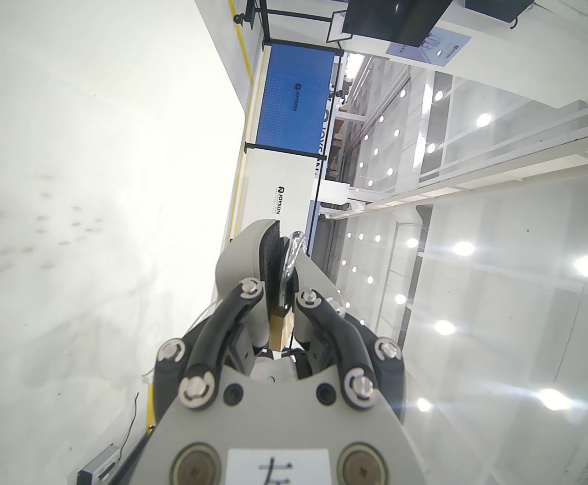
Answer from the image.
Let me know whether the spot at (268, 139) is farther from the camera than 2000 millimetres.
Yes.
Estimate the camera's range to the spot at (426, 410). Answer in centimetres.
Roughly 511 centimetres.
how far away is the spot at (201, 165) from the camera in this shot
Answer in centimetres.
Roughly 40 centimetres.
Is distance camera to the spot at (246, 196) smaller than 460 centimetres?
Yes.
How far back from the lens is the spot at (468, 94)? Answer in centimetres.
Roughly 415 centimetres.
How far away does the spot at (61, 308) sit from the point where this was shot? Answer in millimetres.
Roughly 183 millimetres.
